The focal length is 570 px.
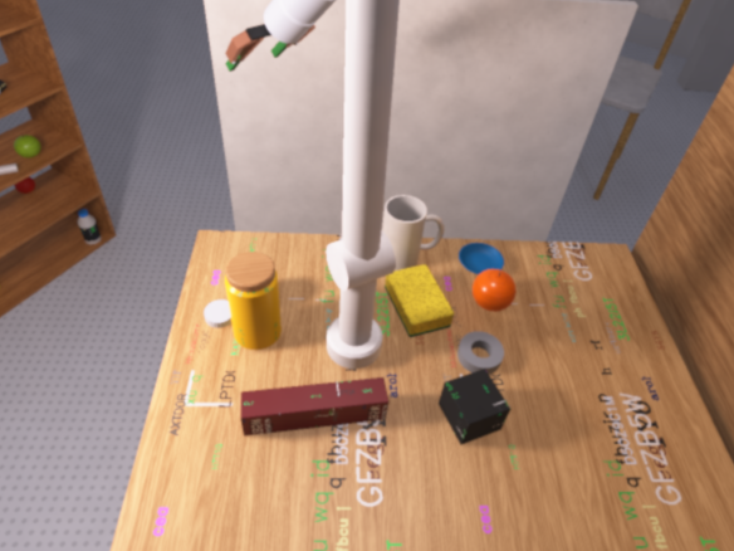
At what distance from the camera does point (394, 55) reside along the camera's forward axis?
530mm

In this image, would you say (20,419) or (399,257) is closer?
(399,257)

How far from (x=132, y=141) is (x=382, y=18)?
234.8 cm

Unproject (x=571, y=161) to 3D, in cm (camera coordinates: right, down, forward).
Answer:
(47.9, -26.6, 132.0)

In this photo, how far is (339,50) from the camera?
1.115 metres

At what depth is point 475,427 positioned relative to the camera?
2.440ft

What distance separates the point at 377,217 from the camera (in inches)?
25.88

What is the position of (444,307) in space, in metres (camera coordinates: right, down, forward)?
(0.120, 0.049, 0.886)

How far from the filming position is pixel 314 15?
2.367 feet

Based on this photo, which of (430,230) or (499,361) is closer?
(499,361)

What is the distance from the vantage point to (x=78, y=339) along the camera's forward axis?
1.827 m

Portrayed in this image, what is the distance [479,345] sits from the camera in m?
0.876

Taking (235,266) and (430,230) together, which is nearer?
(235,266)

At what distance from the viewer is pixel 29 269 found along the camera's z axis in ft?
6.538

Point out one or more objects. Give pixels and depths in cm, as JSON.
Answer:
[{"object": "box", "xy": [313, 405], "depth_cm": 74.4}, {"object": "sponge", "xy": [419, 301], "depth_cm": 89.2}, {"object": "mug", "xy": [407, 232], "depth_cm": 91.1}]

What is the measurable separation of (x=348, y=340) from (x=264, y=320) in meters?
0.122

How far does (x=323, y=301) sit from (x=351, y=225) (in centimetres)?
28.5

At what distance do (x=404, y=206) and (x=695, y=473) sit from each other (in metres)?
0.569
